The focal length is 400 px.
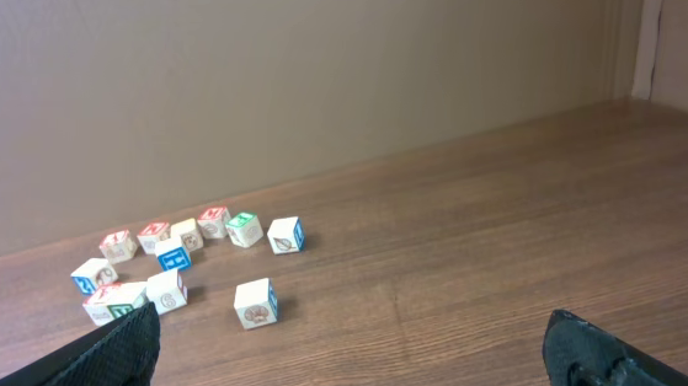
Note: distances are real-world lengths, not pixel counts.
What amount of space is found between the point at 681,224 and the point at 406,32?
1.290ft

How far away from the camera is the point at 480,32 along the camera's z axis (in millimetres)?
570

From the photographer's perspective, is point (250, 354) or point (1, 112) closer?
point (250, 354)

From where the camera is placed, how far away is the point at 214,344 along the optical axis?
1.172 ft

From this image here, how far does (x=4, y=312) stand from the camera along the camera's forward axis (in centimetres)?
48.2

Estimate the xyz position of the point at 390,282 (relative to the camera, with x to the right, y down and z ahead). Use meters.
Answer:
(0.044, 0.084, 0.376)

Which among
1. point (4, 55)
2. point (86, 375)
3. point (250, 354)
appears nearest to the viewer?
point (86, 375)

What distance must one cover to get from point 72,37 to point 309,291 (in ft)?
1.47

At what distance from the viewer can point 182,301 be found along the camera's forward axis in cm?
41.2

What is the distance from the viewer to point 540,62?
23.67 inches

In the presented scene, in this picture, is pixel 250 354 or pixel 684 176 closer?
pixel 250 354

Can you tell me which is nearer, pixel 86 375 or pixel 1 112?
pixel 86 375

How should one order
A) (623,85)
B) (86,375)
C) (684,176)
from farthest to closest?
(623,85) > (684,176) > (86,375)

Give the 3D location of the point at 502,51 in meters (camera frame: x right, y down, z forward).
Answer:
(0.238, -0.213, 0.586)

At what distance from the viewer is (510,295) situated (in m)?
0.33

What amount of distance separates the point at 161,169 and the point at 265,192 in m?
0.16

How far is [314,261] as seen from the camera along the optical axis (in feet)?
1.42

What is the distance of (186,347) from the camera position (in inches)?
14.26

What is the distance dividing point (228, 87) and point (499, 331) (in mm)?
457

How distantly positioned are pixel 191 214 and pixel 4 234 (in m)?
0.29

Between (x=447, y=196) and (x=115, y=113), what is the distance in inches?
18.36

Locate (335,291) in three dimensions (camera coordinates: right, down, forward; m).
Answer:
(-0.008, 0.094, 0.383)

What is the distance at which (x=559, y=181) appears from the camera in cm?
46.5
